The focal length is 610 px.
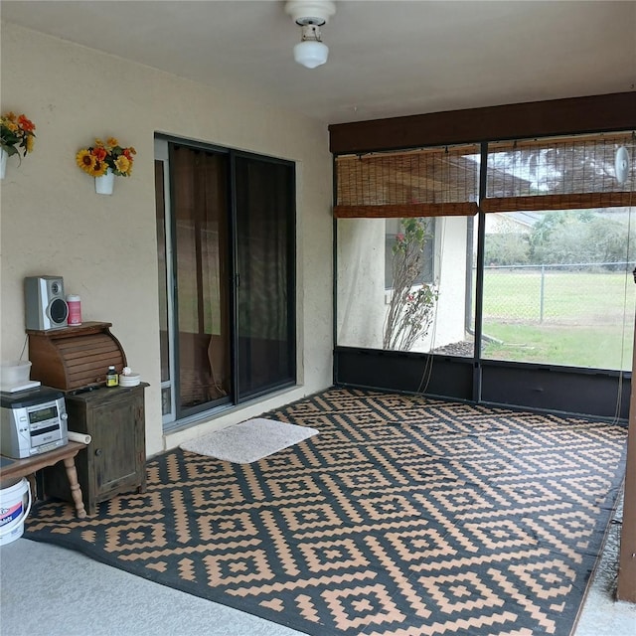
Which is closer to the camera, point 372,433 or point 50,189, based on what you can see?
point 50,189

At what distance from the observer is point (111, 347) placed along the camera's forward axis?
3.30m

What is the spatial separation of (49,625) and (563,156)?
4.37 m

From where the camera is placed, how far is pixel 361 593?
7.82 feet

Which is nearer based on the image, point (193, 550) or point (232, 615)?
point (232, 615)

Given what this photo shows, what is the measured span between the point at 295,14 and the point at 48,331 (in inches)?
75.4

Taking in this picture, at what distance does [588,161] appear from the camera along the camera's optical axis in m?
4.50

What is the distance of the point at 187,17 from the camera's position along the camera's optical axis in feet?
9.46

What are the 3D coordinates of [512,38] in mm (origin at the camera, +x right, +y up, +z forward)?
(1010, 1454, 3164)

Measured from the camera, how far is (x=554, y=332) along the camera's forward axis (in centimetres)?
481

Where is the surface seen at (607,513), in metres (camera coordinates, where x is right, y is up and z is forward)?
(1.46, -0.99, 3.07)

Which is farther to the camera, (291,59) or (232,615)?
(291,59)

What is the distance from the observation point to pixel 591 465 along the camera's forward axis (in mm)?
3717

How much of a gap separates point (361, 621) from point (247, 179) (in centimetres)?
337

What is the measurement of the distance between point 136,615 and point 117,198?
228 cm

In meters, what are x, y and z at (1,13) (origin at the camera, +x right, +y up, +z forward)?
(-1.48, 1.42, 2.84)

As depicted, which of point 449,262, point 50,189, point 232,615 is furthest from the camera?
point 449,262

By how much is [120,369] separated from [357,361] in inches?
109

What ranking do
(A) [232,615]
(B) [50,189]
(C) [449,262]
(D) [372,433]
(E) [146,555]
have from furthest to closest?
1. (C) [449,262]
2. (D) [372,433]
3. (B) [50,189]
4. (E) [146,555]
5. (A) [232,615]

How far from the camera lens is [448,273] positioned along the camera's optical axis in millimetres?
5211

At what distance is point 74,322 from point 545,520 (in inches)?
103

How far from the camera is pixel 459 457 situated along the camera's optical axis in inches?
152

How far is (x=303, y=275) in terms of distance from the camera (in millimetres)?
5270
